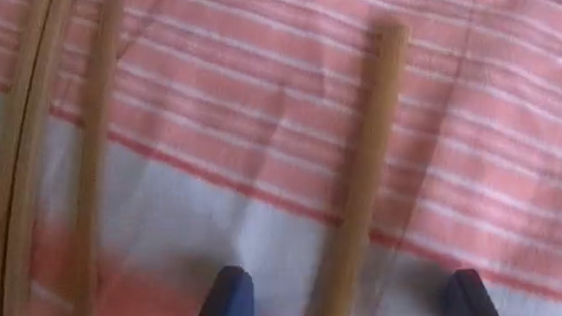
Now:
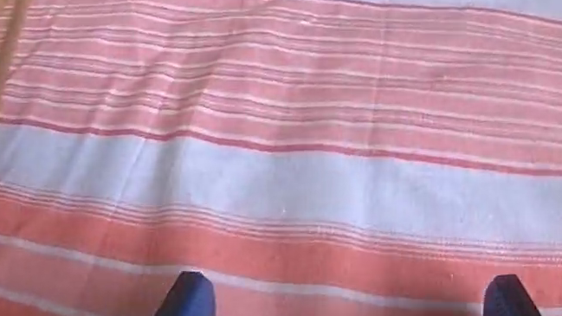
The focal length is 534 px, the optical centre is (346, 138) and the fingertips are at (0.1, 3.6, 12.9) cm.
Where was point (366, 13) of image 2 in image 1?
out of view
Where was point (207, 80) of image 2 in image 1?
[430, 145]
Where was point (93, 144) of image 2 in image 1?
[264, 218]
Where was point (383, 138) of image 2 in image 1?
out of view
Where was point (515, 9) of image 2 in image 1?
out of view
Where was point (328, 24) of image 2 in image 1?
out of view
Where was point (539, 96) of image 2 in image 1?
out of view
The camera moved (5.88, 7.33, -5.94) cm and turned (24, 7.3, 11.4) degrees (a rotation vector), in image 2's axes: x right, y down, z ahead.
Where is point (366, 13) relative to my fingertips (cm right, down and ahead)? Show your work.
In image 1: out of view, so can't triangulate
Depth by eye ≈ 20.9 cm
Right of the camera = (x − centre x) × depth ÷ focal length = (366 − 346) × 20.9 ÷ 534 = 0.8 cm
Down from the camera = (y − centre y) × depth ÷ focal length = (13 − 138) × 20.9 ÷ 534 = -4.9 cm
Offset = (right, down, depth) − fingertips = (0.8, -4.9, 20.9) − (0.1, 3.6, 12.9) = (0.7, -8.5, 8.0) cm
Would the fingertips close on that exact spot? no
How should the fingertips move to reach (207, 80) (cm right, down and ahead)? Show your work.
In image 1: (430, 145)
Lens distortion: small
Without the rotation = (430, 145) rotated by (-24, -7.3, -11.4) degrees = (389, 369)
Disparity in y = 369 − 80 = 289 px
Pixels from centre = 369 − 138 = 231 px
Depth = (focal length × move down − pixels from centre × move ahead) ÷ disparity = (534 × 7.33 − 231 × (-5.94)) ÷ 289 = (3914.22 − (-1372.14)) ÷ 289 = 5286.36 ÷ 289 = 18.3 cm
Right of the camera = (x − centre x) × depth ÷ focal length = (207 − 346) × 18.3 ÷ 534 = -4.8 cm
Down from the camera = (y − centre y) × depth ÷ focal length = (80 − 138) × 18.3 ÷ 534 = -2.0 cm
Offset = (right, down, depth) − fingertips = (-4.8, -2.0, 18.3) − (0.1, 3.6, 12.9) = (-4.9, -5.6, 5.4) cm
Would the fingertips close on that exact spot? no
